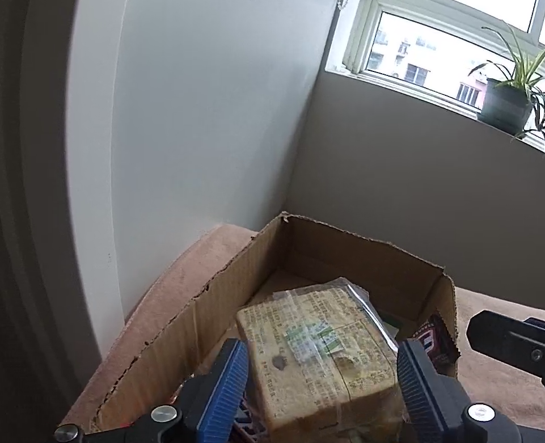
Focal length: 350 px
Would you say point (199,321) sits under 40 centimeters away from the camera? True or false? True.
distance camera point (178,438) ~7.1 centimeters.
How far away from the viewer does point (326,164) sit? ~78.1 centimeters.
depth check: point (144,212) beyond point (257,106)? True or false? False.
